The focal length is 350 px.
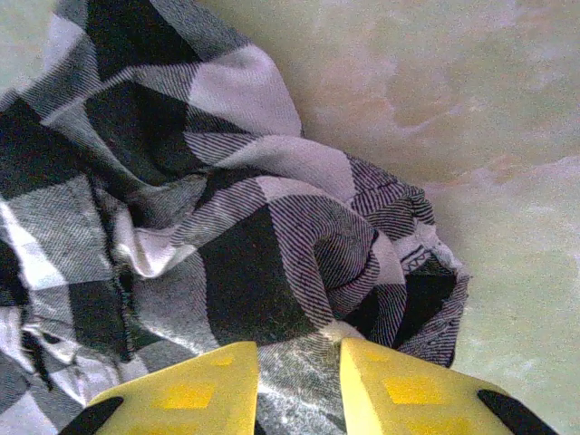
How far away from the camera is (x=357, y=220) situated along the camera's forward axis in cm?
10.8

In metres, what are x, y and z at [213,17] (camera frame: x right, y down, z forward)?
(-0.026, -0.067, 0.117)

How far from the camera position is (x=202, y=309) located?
0.11 meters

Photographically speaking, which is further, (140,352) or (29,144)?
(140,352)

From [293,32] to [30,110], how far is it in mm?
97

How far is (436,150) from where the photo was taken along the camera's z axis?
12.8 centimetres

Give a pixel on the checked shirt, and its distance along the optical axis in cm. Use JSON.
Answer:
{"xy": [273, 236], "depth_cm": 10.0}

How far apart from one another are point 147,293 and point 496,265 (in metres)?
0.13

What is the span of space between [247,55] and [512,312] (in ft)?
0.45

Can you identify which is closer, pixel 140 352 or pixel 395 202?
pixel 395 202

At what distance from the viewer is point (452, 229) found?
135 mm

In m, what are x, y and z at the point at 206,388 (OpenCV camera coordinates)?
(-0.017, 0.034, 0.069)

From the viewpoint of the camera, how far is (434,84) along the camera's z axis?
12.1 cm

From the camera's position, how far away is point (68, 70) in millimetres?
119

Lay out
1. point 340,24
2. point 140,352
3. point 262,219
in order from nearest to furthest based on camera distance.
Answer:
point 262,219 → point 340,24 → point 140,352

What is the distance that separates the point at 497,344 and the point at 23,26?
259 mm

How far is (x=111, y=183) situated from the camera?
0.416ft

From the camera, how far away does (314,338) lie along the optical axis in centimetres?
9.7
